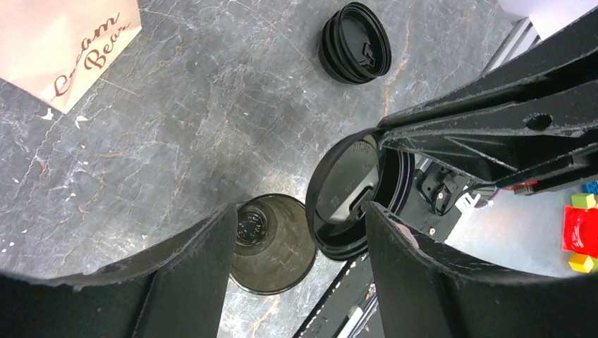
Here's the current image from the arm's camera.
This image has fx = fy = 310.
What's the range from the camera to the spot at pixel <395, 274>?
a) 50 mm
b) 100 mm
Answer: b
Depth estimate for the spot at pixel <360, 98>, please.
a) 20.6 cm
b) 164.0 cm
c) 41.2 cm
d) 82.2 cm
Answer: c
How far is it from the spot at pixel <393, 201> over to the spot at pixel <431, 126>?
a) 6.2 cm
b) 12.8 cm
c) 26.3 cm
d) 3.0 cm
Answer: a
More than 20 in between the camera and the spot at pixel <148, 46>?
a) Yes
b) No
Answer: b
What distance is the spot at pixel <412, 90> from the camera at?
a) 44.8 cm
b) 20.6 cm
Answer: a
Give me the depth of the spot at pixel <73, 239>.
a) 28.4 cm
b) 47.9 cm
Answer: a
